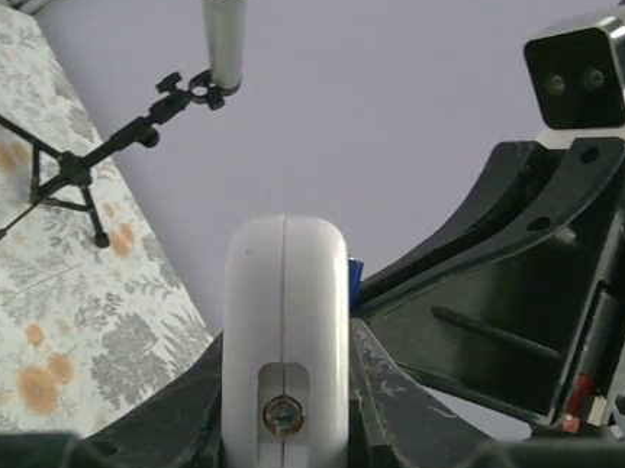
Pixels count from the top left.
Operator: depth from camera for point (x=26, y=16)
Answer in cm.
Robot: 87.8 centimetres.
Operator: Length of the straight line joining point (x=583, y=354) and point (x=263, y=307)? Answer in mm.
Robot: 158 millimetres.
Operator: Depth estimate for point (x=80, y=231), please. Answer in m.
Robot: 0.723 metres.
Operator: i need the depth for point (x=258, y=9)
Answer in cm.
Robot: 86.2 centimetres.
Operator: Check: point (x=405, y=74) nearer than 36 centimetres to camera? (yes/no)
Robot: No.
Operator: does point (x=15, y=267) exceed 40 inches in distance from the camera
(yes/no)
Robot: No.
